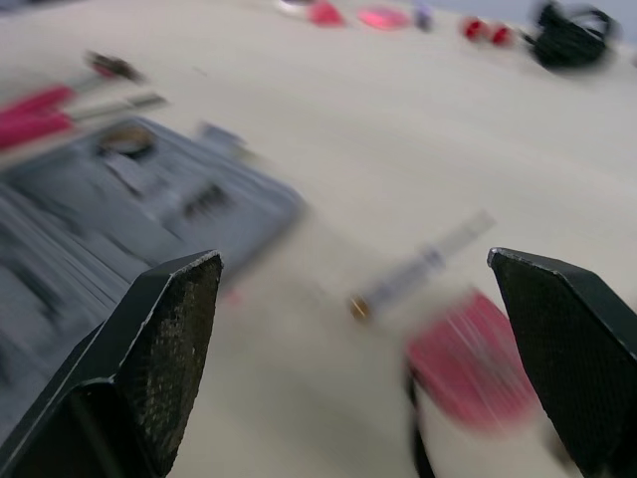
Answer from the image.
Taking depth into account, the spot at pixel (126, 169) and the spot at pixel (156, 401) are 26.0 cm apart.
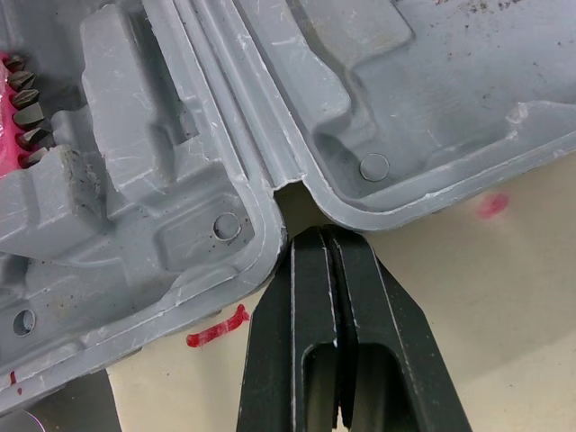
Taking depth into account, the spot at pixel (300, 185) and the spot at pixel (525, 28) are 7.9 cm apart.
